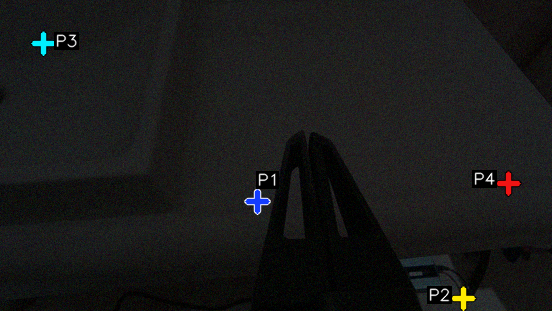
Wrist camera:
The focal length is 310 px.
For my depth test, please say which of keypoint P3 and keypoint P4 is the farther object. Keypoint P3
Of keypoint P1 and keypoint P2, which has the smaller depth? Keypoint P1
